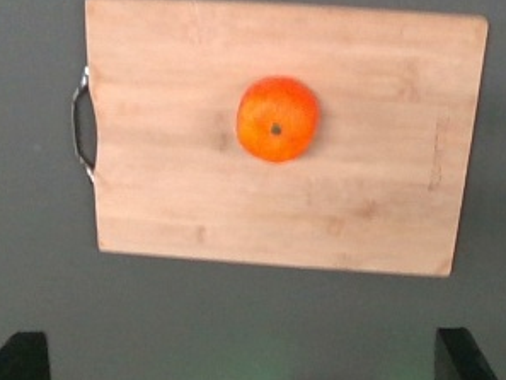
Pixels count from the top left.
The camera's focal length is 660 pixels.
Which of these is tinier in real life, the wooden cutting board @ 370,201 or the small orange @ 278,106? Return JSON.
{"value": "small orange"}

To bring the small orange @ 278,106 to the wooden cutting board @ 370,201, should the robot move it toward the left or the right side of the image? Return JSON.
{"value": "right"}

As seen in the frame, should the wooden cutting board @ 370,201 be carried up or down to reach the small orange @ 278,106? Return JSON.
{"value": "up"}

